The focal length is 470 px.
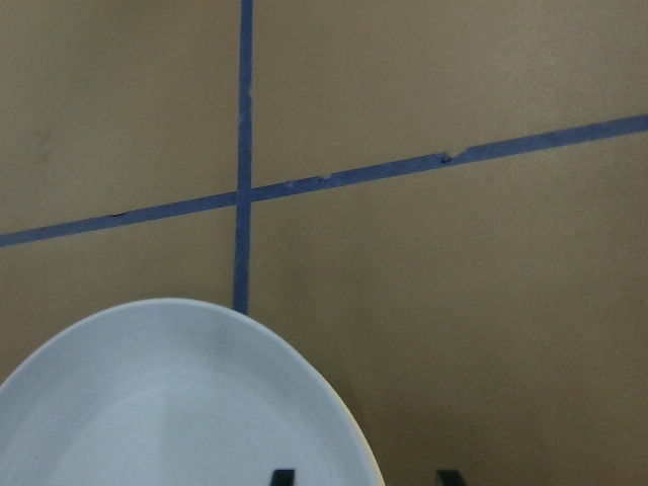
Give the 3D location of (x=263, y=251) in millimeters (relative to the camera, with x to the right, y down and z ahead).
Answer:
(-38, 6, 289)

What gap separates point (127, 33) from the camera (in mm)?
411

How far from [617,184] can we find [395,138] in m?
0.123

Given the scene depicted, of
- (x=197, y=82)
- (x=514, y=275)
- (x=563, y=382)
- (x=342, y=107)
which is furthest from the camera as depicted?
(x=197, y=82)

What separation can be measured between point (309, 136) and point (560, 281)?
0.574ft

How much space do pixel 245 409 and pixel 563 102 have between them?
243 mm

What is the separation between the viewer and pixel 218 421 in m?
0.242

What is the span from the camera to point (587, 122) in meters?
0.258

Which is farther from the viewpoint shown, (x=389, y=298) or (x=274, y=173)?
(x=274, y=173)

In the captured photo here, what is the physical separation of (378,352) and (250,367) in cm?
6.7

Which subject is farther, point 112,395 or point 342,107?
point 342,107

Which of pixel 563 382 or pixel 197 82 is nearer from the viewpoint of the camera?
pixel 563 382

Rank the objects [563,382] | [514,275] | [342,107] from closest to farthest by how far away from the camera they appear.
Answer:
[563,382] → [514,275] → [342,107]

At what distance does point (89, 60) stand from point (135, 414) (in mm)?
318

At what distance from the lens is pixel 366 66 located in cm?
31.8

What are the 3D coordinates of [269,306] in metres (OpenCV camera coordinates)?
(-0.033, 0.038, 0.274)

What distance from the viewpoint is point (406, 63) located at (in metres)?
0.309

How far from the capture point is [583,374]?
21.7 centimetres

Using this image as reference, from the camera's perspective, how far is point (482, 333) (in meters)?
0.236

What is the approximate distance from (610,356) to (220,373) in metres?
0.190

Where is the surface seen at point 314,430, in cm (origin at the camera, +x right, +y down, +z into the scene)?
(-0.5, 8.9, 21.9)

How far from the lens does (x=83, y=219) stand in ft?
1.135

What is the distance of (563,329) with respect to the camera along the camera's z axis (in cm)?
22.6
